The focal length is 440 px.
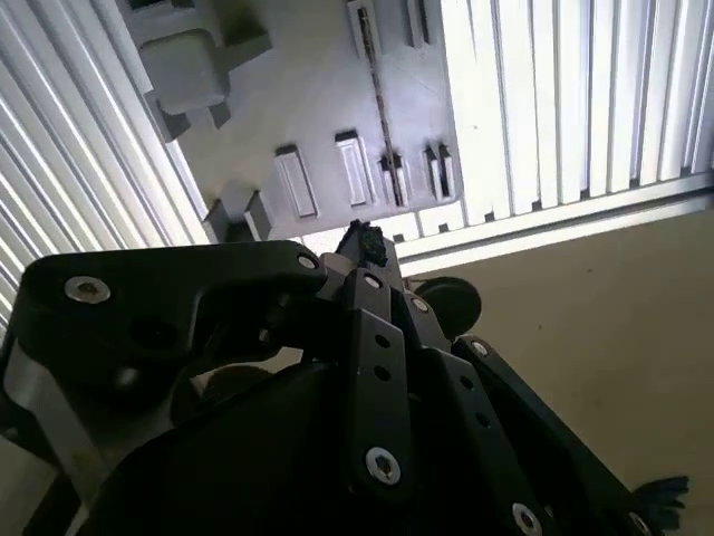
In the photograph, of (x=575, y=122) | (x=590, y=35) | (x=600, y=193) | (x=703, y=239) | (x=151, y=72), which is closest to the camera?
(x=151, y=72)

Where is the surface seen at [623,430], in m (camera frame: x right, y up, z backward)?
(0.916, -0.559, -1.497)

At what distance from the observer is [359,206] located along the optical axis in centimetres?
35.6

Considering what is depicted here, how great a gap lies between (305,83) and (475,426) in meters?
0.288

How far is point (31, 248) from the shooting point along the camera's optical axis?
0.388m

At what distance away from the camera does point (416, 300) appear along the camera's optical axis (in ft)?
0.418

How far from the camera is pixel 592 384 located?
1550mm

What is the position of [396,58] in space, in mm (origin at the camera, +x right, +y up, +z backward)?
(28, 144, -303)

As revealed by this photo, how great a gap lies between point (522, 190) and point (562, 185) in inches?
1.29

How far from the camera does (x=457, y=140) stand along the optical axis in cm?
34.1

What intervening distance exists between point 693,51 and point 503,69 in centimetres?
13.1

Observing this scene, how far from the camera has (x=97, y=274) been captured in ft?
0.241

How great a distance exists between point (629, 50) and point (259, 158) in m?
0.277

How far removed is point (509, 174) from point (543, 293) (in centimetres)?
111.7

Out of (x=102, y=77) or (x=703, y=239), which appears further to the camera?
(x=703, y=239)

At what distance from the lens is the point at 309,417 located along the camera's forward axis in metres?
0.074

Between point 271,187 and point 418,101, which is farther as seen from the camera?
point 271,187

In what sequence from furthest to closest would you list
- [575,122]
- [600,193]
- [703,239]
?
[703,239], [600,193], [575,122]

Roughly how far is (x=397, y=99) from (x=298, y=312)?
254 millimetres

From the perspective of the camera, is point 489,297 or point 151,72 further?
point 489,297

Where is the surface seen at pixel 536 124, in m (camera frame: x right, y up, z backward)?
(0.138, 0.109, -0.335)

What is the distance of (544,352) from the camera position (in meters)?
1.487

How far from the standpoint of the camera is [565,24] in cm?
29.8
